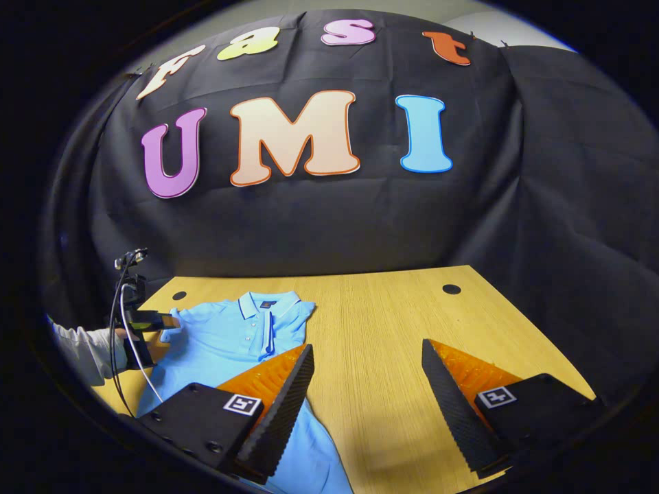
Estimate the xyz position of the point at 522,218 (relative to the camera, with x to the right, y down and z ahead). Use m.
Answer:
(0.746, -0.138, 0.604)

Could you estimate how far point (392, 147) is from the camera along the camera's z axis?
1.743 ft

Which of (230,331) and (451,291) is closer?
(230,331)

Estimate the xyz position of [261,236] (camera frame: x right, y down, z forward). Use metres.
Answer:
(-0.204, -0.036, 0.628)

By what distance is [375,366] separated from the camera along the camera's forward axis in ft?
1.042

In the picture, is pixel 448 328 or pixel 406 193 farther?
pixel 406 193

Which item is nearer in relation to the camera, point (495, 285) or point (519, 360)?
point (519, 360)

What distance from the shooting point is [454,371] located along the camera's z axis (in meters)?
0.085

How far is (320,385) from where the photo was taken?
29.2 cm

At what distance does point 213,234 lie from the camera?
0.622m

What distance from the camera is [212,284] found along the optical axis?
64.4 centimetres

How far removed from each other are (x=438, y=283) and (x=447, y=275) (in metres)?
0.059

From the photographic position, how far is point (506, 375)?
0.212 ft

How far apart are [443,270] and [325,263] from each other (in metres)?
0.369

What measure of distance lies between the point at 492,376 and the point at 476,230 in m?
0.726

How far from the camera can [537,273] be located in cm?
55.7

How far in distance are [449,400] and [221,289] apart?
67.7 centimetres
